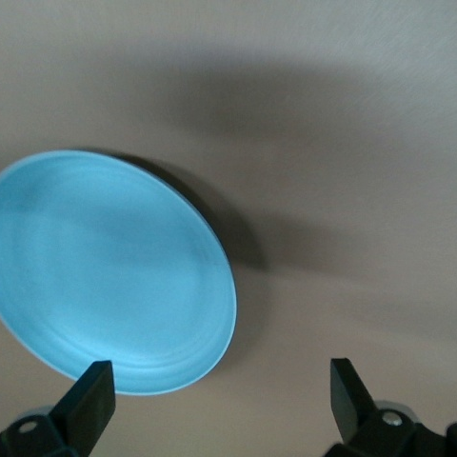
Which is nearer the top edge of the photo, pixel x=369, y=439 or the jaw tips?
The jaw tips
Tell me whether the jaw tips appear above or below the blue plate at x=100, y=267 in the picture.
Below
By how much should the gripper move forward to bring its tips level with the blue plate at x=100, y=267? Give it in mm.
About 126 millimeters
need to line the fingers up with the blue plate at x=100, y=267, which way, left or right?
Left
